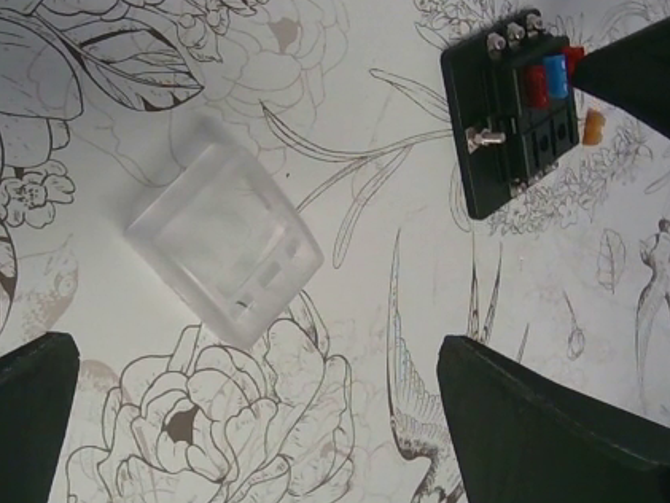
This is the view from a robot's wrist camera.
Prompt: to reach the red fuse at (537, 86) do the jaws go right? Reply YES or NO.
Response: YES

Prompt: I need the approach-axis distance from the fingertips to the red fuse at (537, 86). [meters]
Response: 0.168

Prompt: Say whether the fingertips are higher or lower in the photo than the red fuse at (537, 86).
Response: lower

